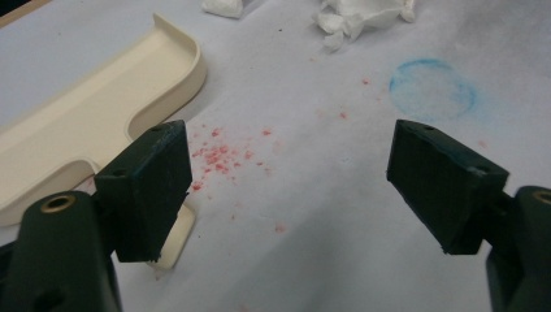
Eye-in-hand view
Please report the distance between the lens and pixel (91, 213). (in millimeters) Looks like 65 millimeters.
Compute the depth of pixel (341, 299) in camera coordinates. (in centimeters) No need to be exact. 12 centimeters, roughly.
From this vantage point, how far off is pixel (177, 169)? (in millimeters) About 97 millimeters.
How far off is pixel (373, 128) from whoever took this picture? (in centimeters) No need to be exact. Its depth is about 16 centimeters.
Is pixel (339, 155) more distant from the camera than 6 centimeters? yep
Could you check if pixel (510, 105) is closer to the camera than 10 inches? yep
